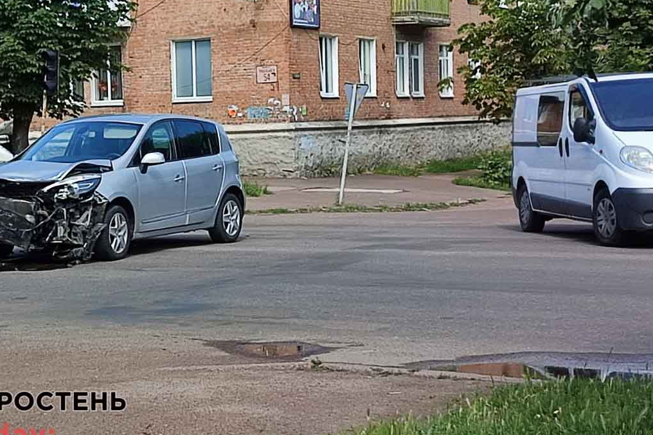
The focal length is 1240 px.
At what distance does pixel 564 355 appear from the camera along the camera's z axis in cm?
828

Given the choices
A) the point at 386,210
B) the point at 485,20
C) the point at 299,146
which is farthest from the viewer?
the point at 485,20

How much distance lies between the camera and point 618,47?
574 inches

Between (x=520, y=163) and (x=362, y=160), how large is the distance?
57.9 ft

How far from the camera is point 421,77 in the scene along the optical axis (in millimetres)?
40680

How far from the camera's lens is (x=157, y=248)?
16.1m

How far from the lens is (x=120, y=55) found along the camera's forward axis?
1439 inches

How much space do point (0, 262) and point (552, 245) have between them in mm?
6996

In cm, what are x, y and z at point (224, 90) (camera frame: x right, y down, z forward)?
(-282, -352, 3440)

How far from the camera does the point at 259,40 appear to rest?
110ft

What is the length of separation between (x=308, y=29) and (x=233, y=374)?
26964mm

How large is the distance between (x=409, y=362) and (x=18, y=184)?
7.05 meters

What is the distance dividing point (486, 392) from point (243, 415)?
1.38 metres

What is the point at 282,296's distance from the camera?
11279 mm

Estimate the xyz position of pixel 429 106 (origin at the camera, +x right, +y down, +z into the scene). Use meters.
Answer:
(3.38, -3.66, 41.03)

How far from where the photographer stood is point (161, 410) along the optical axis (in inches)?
264

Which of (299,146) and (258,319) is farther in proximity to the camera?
(299,146)

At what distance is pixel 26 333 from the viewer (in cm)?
940

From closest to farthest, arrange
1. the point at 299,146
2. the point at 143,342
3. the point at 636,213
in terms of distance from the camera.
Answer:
the point at 143,342
the point at 636,213
the point at 299,146

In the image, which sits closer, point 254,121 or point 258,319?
point 258,319

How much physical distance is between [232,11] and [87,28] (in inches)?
212

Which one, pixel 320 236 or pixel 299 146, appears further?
pixel 299 146

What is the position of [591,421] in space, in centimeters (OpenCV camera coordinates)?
(123, 94, 577)
